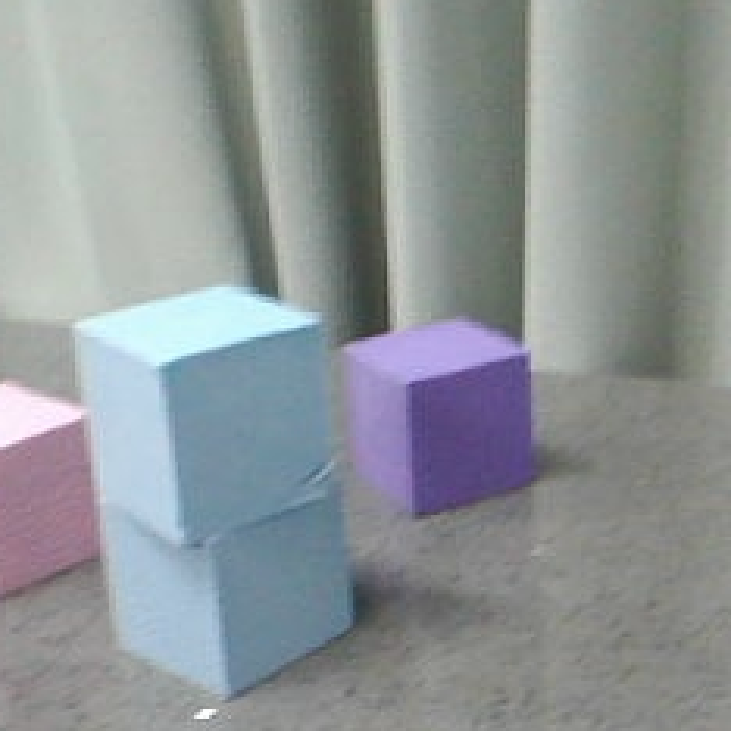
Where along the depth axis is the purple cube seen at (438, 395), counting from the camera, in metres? The purple cube seen at (438, 395) sits about 0.621 m away.
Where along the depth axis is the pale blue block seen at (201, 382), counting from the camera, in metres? The pale blue block seen at (201, 382) sits about 0.473 m away.
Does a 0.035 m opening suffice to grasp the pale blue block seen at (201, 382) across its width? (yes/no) no
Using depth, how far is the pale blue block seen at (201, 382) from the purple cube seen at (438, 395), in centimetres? Around 16.7 cm, point to point.
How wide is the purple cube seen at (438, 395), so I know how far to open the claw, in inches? About 3.0 in across.
